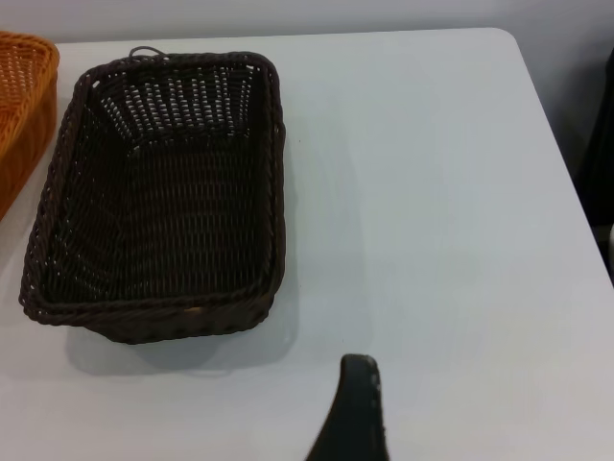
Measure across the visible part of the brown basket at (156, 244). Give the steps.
Physical size ≈ 20.7 cm
Edge pixels: (41, 198), (282, 198)
Size in the image = 282 - 41 = 241 px
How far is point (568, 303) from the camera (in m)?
0.532
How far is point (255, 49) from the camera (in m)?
0.784
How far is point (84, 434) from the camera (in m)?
0.477
